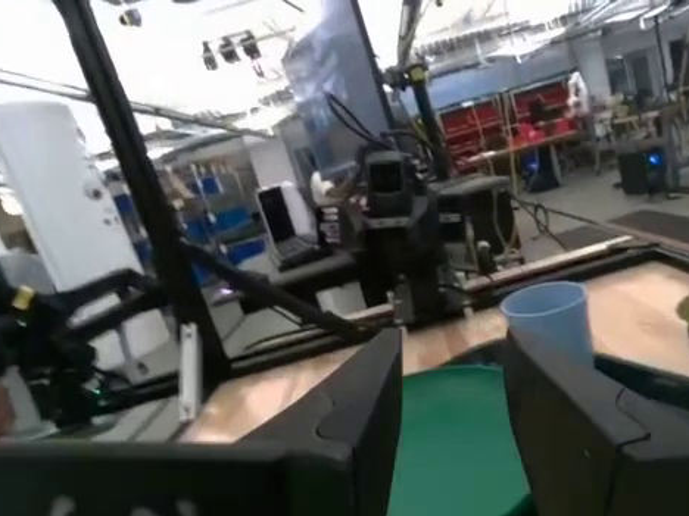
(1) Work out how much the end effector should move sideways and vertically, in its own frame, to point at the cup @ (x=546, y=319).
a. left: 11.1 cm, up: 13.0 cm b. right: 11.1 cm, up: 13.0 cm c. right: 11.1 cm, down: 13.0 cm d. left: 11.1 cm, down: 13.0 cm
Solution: c
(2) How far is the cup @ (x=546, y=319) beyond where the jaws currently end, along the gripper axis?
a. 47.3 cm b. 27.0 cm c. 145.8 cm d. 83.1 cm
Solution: b
